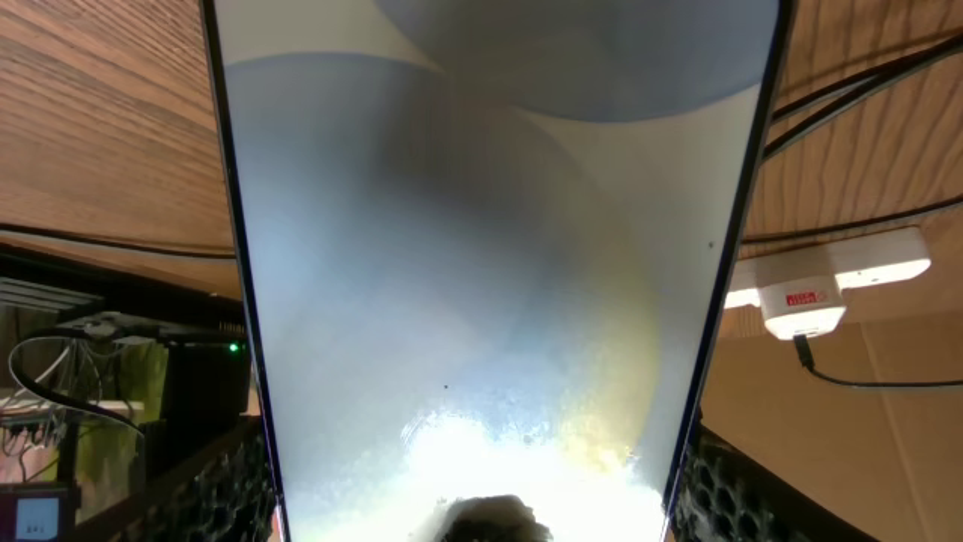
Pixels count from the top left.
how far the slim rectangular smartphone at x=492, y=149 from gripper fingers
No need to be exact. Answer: About 2in from the slim rectangular smartphone at x=492, y=149.
